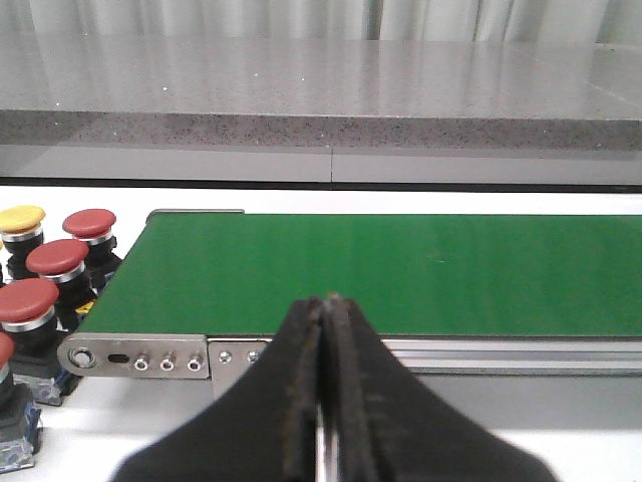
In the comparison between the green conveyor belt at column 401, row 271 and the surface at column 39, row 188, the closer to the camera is the green conveyor belt at column 401, row 271.
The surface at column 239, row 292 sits 312mm from the camera.
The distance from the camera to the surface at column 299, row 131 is 577mm.
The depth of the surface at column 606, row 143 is 575mm.
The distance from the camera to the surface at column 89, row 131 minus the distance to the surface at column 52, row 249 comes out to 243mm.
